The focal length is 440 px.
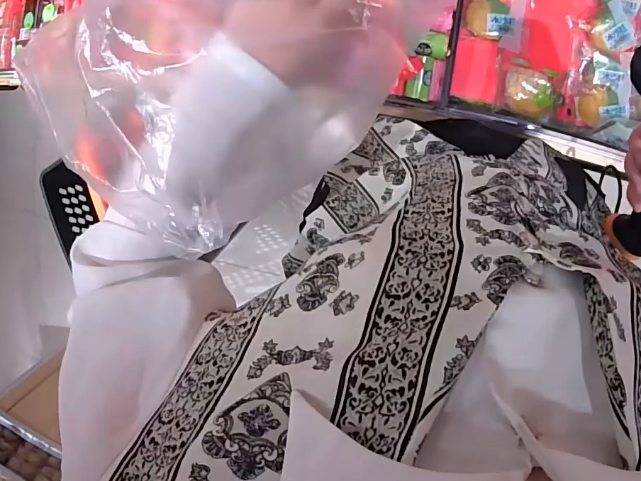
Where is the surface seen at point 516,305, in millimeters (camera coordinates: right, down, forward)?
(90, 30, 186)

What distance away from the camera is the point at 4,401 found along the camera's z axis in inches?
45.35

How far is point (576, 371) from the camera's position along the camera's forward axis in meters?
0.17

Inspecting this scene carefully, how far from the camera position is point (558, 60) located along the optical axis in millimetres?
400

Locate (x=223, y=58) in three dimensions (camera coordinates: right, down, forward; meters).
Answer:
(-0.068, -0.125, 0.277)

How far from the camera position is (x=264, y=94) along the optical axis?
284mm

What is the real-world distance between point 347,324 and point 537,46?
1.292 ft

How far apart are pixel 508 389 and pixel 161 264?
25.1 cm

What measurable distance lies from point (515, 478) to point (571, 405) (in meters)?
0.05

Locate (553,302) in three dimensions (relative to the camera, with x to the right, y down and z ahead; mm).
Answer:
(110, 30, 185)

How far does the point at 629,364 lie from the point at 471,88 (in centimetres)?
36.1

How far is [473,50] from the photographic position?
16.60 inches

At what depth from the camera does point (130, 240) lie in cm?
31.5

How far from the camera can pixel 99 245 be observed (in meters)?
0.30

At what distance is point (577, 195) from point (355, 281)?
0.25m

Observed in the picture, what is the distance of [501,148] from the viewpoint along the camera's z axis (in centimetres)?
34.5

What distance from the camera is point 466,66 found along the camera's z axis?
43.0cm
